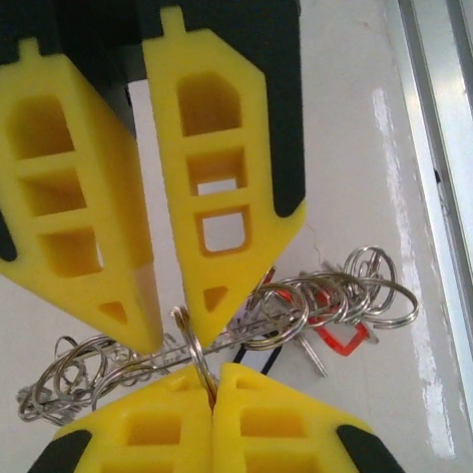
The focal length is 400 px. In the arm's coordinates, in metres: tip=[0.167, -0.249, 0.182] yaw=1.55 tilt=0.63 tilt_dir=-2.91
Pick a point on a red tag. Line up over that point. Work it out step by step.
Red tag: at (341, 339)
Where the gripper would land: (261, 333)
Error right in the image: about 0.049 m
Error up in the image: about -0.003 m
Image right, in the arm's axes = (cos(yaw), sin(yaw)) = (cos(1.55), sin(1.55)) = (0.021, 1.000)
Image up, in the arm's axes = (-sin(yaw), cos(yaw)) = (-1.000, 0.021)
Move = error right * image right + error up * image up = 0.049 * (0.021, 1.000) + (-0.003) * (-1.000, 0.021) = (0.004, 0.049) m
Target = tip + move = (0.167, -0.249) + (0.004, 0.049) = (0.171, -0.200) m
Length of the move = sqrt(0.004^2 + 0.049^2) = 0.049 m
Lined up already (within 0.02 m)? 0.049 >= 0.02, so no
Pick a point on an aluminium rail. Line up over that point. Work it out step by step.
Aluminium rail: at (469, 200)
Where the gripper would land: (261, 333)
Error right in the image: about 0.132 m
Error up in the image: about 0.082 m
Image right, in the arm's axes = (cos(yaw), sin(yaw)) = (cos(1.55), sin(1.55)) = (0.021, 1.000)
Image up, in the arm's axes = (-sin(yaw), cos(yaw)) = (-1.000, 0.021)
Move = error right * image right + error up * image up = 0.132 * (0.021, 1.000) + 0.082 * (-1.000, 0.021) = (-0.079, 0.134) m
Target = tip + move = (0.167, -0.249) + (-0.079, 0.134) = (0.088, -0.115) m
Length of the move = sqrt((-0.079)^2 + 0.134^2) = 0.156 m
Lined up already (within 0.02 m)? 0.156 >= 0.02, so no
